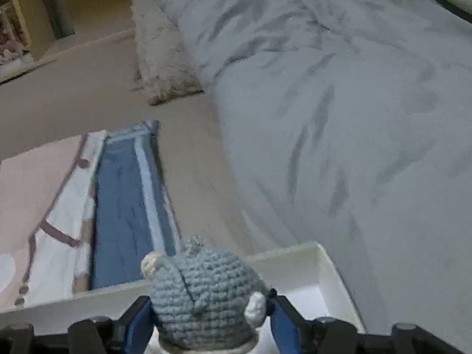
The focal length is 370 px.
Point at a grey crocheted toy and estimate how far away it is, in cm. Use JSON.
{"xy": [208, 295], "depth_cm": 12.0}
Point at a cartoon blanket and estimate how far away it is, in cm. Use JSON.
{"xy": [0, 235], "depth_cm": 43.9}
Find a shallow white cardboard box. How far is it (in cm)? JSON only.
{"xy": [301, 272], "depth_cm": 29.2}
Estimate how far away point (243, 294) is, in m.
0.12
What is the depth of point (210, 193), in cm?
45.7
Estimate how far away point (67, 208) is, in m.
0.43
